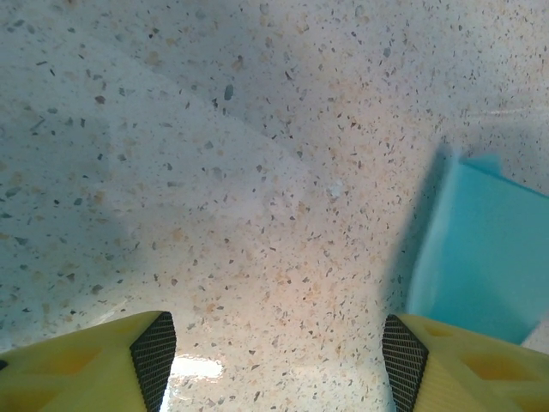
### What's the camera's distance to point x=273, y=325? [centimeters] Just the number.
14.2

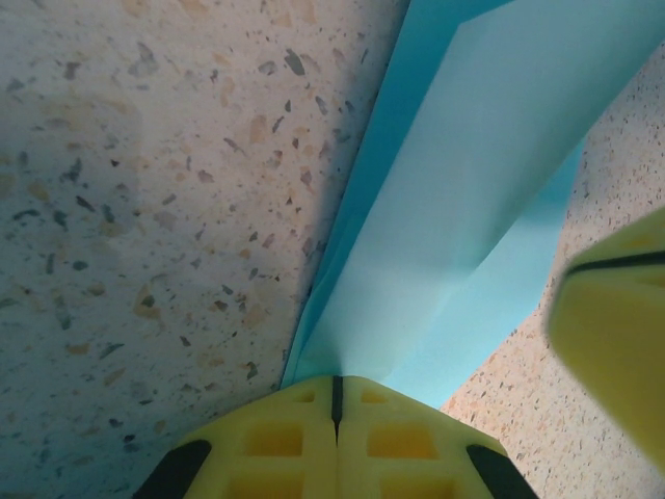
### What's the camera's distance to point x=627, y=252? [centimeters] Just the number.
6.8

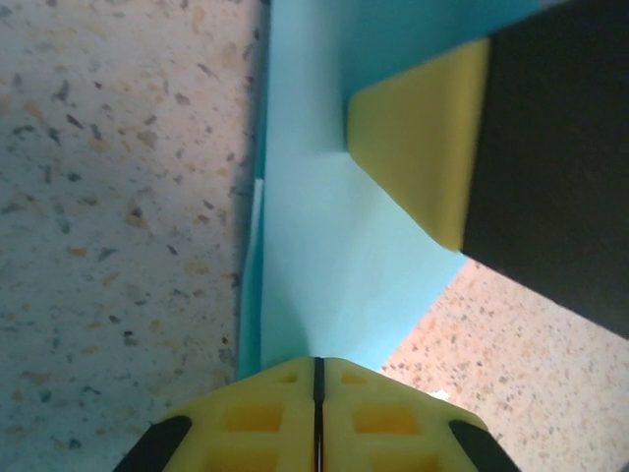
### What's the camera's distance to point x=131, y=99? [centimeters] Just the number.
6.9

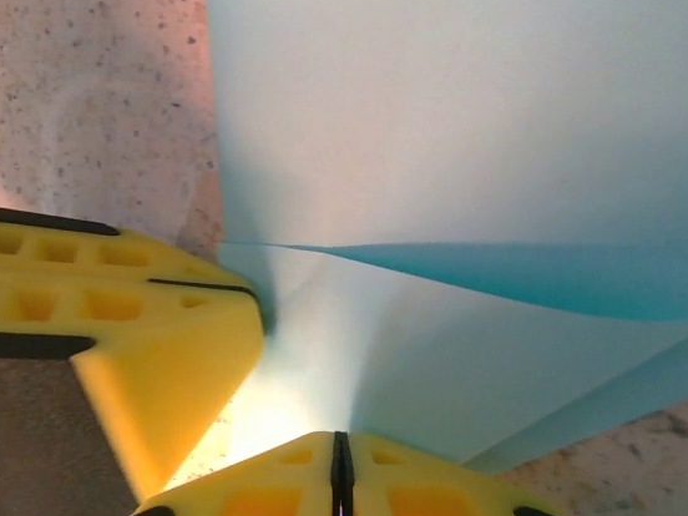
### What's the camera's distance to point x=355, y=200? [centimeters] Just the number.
9.1

